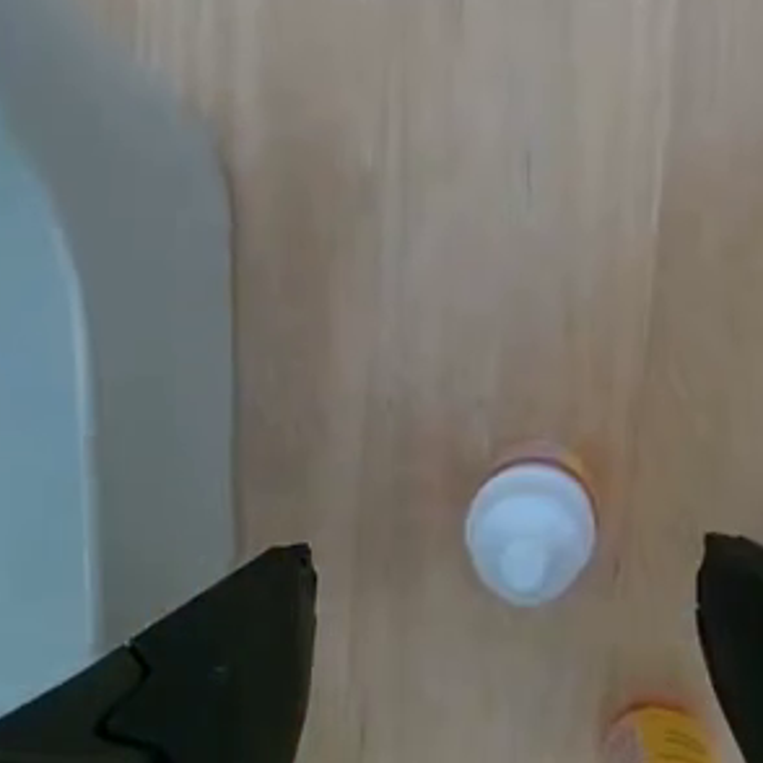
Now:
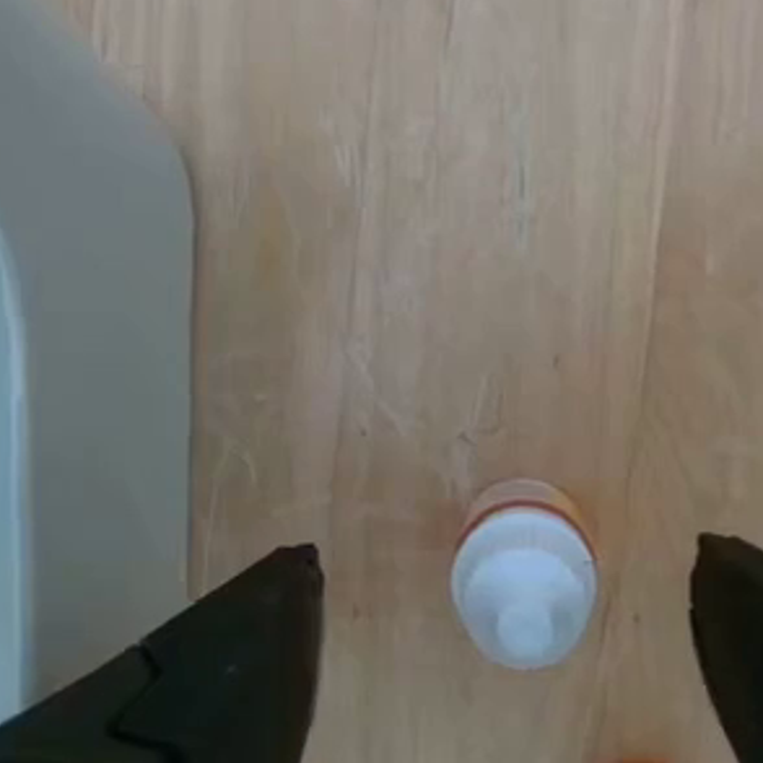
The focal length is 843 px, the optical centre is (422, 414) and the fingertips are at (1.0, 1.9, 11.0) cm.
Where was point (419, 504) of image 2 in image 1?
[442, 465]
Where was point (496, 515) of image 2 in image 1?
[505, 472]
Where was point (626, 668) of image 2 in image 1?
[635, 608]
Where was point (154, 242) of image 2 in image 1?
[194, 231]
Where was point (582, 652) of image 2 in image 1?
[585, 590]
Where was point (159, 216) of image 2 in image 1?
[198, 207]
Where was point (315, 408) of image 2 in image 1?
[346, 378]
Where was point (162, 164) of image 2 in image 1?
[199, 163]
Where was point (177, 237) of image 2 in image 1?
[215, 229]
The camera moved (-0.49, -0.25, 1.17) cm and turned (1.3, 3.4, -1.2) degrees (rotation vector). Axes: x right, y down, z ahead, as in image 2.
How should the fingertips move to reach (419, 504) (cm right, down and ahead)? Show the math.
In image 1: (442, 465)
Lens distortion: small
Corrected for the turn = (442, 465) rotated by (-1.3, -3.4, 1.2) degrees = (391, 484)
Parallax in x = 391 - 419 = -28 px
Pixels from centre = 391 - 422 = -31 px
Depth = (focal length × move right - pixels from centre × move ahead) / parallax = (843 × (-0.49) - (-31) × 1.17) / (-28) = (-413.07 - (-36.27)) / (-28) = -376.8 / (-28) = 13.5 cm
Right of the camera = (x - centre x) × depth / focal length = (419 - 422) × 13.5 / 843 = 0.0 cm
Down from the camera = (y - centre y) × depth / focal length = (504 - 414) × 13.5 / 843 = 1.4 cm
From the fingertips = (right, down, depth) - fingertips = (0.0, 1.4, 13.5) - (1.0, 1.9, 11.0) = (-1.0, -0.5, 2.5) cm
Would the fingertips close on that exact spot? no
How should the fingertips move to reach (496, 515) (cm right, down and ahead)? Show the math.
In image 1: (505, 472)
Lens distortion: small
Corrected for the turn = (505, 472) rotated by (-1.3, -3.4, 1.2) degrees = (453, 492)
Parallax in x = 453 - 496 = -43 px
Pixels from centre = 453 - 422 = 31 px
Depth = (focal length × move right - pixels from centre × move ahead) / parallax = (843 × (-0.49) - 31 × 1.17) / (-43) = (-413.07 - 36.27) / (-43) = -449.34 / (-43) = 10.4 cm
Right of the camera = (x - centre x) × depth / focal length = (496 - 422) × 10.4 / 843 = 0.9 cm
Down from the camera = (y - centre y) × depth / focal length = (515 - 414) × 10.4 / 843 = 1.2 cm
From the fingertips = (right, down, depth) - fingertips = (0.9, 1.2, 10.4) - (1.0, 1.9, 11.0) = (-0.1, -0.7, -0.6) cm
Would the fingertips close on that exact spot? yes
